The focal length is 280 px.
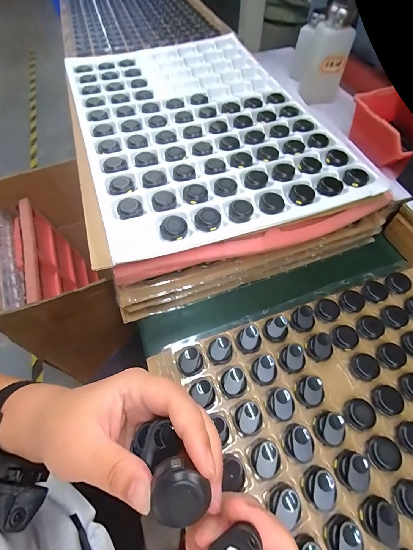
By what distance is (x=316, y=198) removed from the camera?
344 millimetres

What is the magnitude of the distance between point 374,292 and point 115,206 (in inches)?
13.44

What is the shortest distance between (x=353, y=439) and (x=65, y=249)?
2.637 feet

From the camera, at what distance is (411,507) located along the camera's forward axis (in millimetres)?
244

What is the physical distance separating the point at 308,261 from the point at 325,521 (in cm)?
28.0

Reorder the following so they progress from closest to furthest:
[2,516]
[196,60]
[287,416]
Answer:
[2,516] → [287,416] → [196,60]

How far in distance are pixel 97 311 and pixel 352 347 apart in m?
0.466

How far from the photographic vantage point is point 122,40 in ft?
1.873

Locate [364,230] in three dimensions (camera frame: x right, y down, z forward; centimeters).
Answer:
(21.9, -6.1, 38.5)

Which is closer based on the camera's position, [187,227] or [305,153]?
[187,227]

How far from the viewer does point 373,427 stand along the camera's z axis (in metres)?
0.279

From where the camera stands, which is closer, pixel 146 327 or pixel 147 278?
pixel 147 278

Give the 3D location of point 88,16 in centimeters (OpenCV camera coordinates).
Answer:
(-27.3, -60.1, 64.5)

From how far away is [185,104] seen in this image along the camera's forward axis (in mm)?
453

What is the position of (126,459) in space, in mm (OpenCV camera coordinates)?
(-43, 100, 150)

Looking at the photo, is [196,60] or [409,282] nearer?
[409,282]

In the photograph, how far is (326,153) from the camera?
389 mm

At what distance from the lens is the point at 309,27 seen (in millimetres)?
469

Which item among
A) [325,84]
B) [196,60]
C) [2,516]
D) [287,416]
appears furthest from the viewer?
[196,60]

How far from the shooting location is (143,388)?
0.174 metres

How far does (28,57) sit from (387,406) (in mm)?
2572

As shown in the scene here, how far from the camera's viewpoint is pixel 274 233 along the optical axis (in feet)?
1.110

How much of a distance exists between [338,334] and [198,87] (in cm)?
45.3
